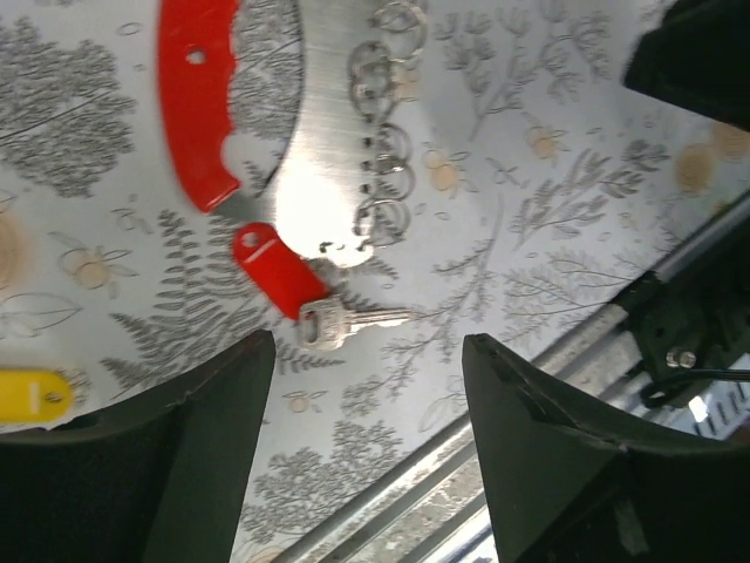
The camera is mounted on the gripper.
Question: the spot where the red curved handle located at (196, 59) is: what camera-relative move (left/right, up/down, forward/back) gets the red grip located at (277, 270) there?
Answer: 28 mm to the left, then 82 mm up, then 18 mm back

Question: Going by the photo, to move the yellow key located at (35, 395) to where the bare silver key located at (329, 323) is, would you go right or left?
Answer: right

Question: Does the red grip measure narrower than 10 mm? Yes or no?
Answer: no

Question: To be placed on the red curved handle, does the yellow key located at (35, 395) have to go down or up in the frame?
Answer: up

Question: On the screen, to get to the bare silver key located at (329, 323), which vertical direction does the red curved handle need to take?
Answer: down

